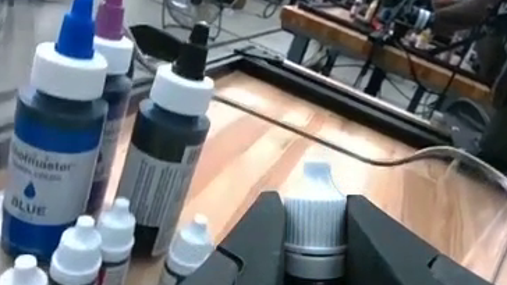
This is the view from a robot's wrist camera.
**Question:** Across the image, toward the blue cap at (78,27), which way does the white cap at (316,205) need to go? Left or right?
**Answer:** left

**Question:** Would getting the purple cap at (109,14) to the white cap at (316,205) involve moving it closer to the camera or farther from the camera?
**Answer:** closer

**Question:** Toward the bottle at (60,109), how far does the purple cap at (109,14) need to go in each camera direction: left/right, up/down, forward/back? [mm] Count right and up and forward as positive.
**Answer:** -6, -44, -31

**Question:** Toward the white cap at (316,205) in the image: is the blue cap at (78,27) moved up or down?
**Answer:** down

